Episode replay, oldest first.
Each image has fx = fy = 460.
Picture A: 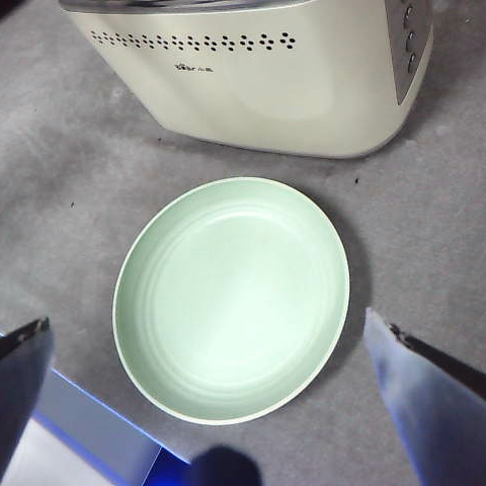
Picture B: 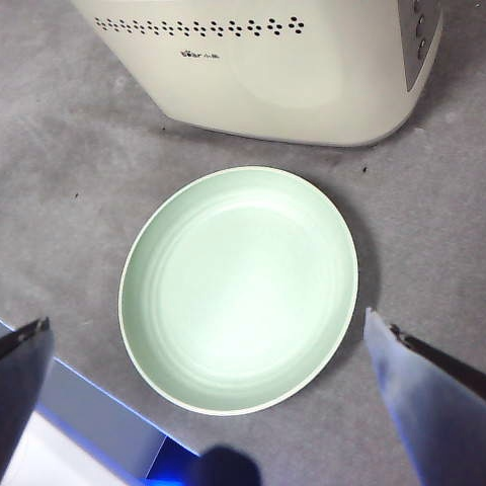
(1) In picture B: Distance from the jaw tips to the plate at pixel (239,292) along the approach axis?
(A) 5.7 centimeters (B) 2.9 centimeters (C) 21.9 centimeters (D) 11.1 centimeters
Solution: (C) 21.9 centimeters
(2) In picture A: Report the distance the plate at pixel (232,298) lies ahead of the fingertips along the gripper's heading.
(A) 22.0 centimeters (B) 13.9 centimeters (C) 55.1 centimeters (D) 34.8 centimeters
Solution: (A) 22.0 centimeters
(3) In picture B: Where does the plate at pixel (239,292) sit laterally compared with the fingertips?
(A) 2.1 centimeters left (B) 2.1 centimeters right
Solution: (B) 2.1 centimeters right
